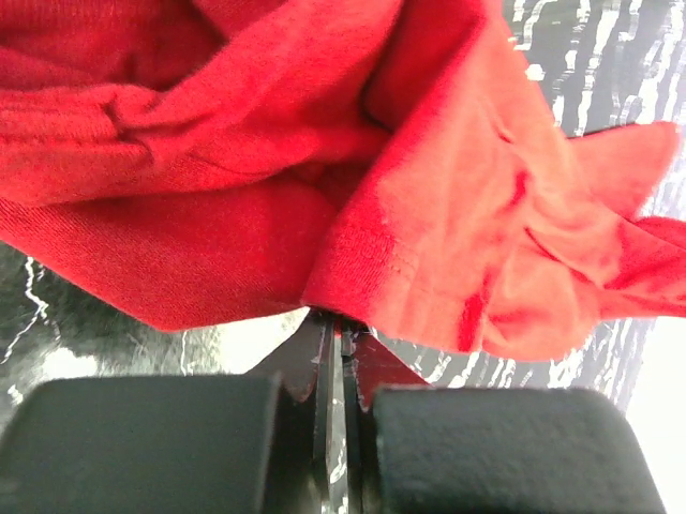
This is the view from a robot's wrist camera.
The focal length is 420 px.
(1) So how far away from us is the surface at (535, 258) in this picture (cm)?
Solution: 27
